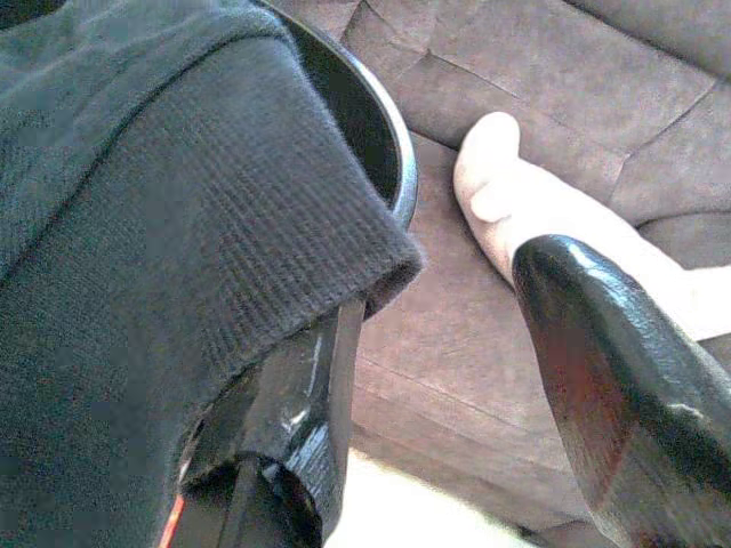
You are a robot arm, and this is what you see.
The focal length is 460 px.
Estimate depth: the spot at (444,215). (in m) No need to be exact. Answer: Approx. 0.66 metres.
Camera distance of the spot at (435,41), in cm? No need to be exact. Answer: Approx. 77 centimetres.
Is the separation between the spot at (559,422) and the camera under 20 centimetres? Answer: Yes.
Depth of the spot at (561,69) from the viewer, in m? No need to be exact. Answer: Approx. 0.76 metres.
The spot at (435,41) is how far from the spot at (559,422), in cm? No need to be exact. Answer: Approx. 80 centimetres.
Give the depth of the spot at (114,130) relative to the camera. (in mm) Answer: Approx. 92 millimetres.
